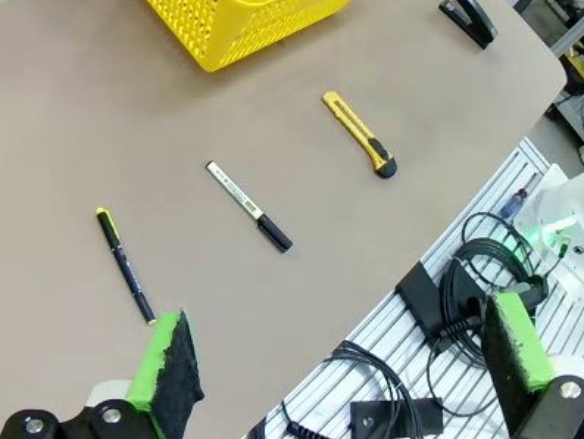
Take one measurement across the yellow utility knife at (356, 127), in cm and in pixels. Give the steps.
Real size ≈ 14.5 cm
Edge pixels: (330, 91), (392, 176)
Size in pixels = √((392 − 330)² + (176 − 91)²) = 105 px
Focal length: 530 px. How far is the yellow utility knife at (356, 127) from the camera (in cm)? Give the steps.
Distance = focal length × real size ÷ size in pixels = 530 × 14.5 ÷ 105 = 73.2 cm
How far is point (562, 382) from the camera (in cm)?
9.1
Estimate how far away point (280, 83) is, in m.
0.726
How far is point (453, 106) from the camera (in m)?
0.844
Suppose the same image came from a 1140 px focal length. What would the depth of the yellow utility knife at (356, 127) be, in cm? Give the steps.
Distance = focal length × real size ÷ size in pixels = 1140 × 14.5 ÷ 105 = 157.4 cm
